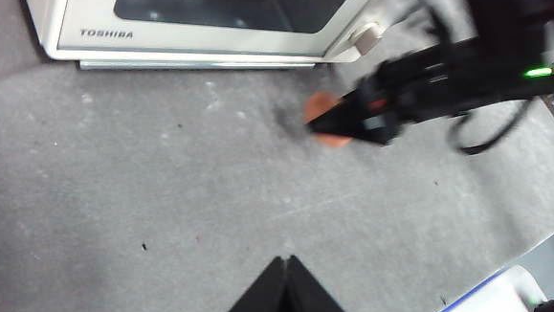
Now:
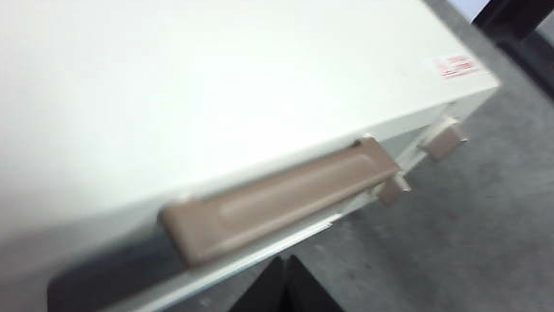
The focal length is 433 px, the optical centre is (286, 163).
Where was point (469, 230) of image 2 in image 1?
hidden
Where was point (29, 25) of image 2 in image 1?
out of view
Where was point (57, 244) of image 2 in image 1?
out of view
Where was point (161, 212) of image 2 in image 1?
out of view
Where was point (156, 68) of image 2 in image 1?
out of view
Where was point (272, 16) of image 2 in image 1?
out of view
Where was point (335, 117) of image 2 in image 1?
out of view
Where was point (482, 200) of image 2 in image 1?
hidden
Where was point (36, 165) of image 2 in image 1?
out of view
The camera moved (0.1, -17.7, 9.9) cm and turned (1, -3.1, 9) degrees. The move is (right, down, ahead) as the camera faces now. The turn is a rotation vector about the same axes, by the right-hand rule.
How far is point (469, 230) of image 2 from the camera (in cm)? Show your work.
Same point in image 1: hidden, so can't triangulate
Estimated depth ≈ 54.2 cm
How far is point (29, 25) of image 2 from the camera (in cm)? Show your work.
Same point in image 1: out of view, so can't triangulate
Estimated depth ≈ 18.8 cm
